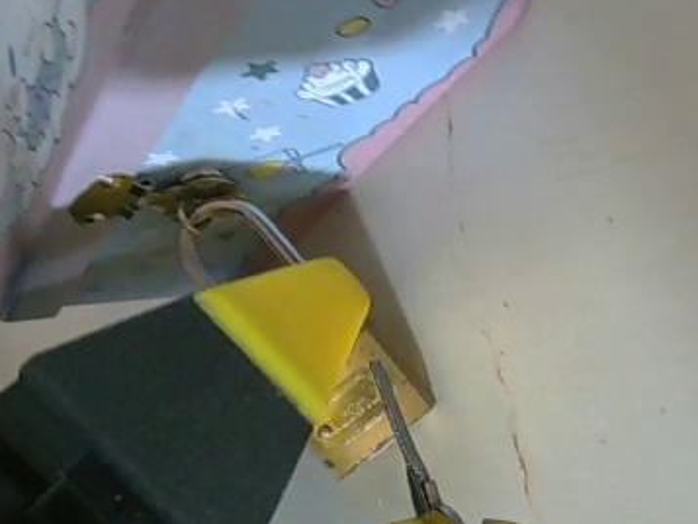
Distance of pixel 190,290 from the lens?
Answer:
25.2 centimetres
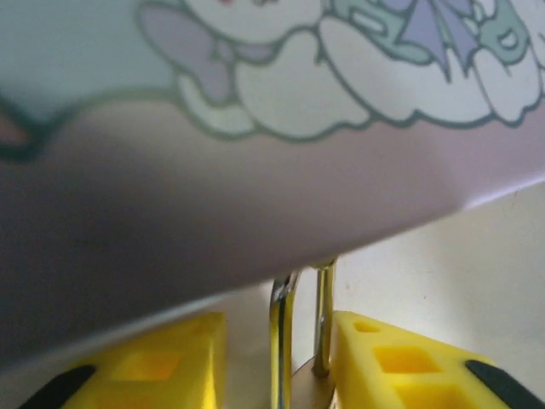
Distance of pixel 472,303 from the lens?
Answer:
15.3 centimetres
